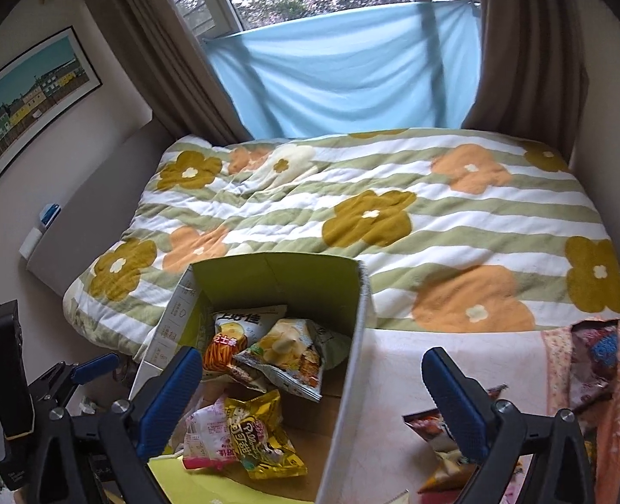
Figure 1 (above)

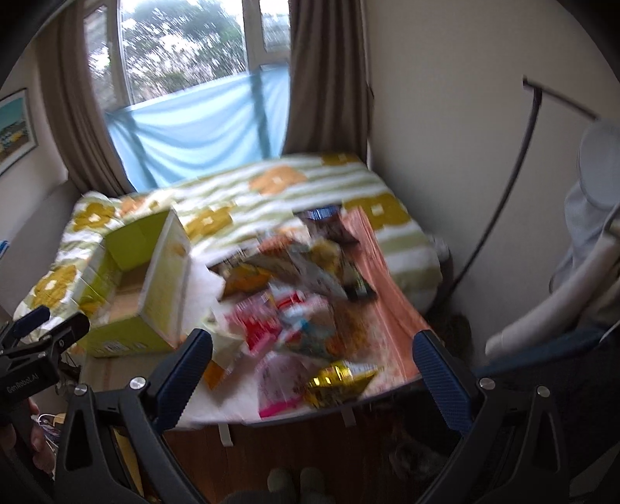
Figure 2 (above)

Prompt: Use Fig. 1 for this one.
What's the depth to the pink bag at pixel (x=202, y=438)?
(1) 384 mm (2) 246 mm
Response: 2

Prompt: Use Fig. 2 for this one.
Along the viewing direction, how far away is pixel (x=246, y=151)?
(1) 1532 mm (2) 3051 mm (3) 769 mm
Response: 1

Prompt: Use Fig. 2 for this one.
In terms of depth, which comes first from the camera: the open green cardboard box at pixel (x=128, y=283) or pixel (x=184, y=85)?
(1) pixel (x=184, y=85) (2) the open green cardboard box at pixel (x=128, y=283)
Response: 2

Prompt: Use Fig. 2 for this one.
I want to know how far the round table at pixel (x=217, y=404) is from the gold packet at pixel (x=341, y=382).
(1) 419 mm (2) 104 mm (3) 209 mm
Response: 3

